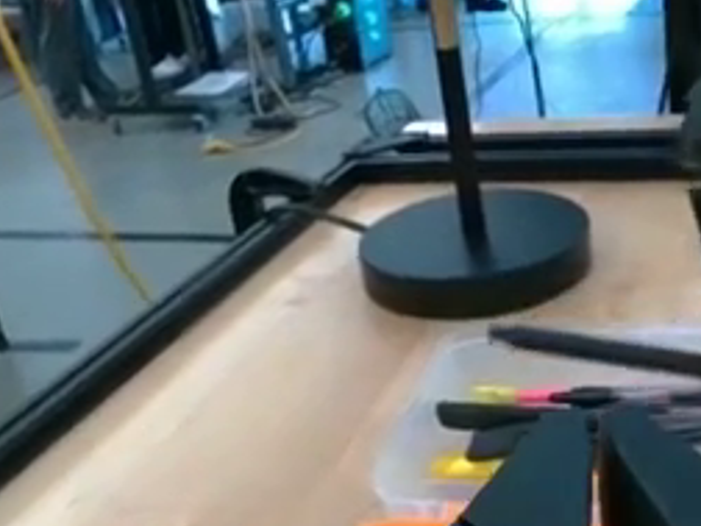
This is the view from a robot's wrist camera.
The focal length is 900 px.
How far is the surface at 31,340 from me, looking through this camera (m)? Approximately 2.80 m.
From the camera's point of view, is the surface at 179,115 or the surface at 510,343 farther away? The surface at 179,115 is further away.
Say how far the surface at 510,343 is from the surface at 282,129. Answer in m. About 3.88 m, straight-line.
